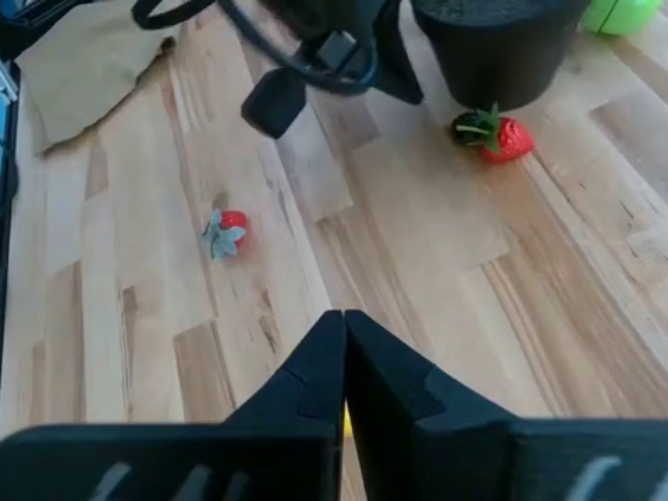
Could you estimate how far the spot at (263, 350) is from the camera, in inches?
12.9
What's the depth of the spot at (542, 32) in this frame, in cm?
27.3
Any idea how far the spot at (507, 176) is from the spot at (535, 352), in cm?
12.7
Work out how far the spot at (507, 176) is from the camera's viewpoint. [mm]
331
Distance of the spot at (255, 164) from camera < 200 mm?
No
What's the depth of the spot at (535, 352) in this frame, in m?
0.278
